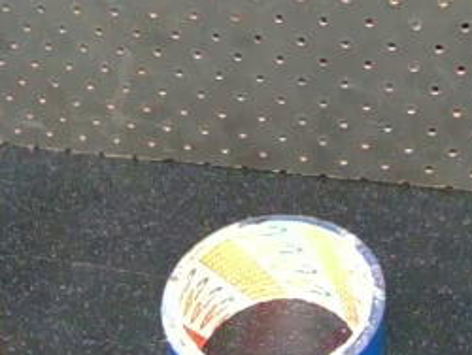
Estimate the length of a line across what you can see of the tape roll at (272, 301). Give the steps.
Real size ≈ 8.2 cm
Opposite edges: (167, 333), (384, 333)
Size in the image = 384 − 167 = 217 px
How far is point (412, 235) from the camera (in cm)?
34.4
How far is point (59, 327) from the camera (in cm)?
29.9
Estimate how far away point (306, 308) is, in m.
0.301
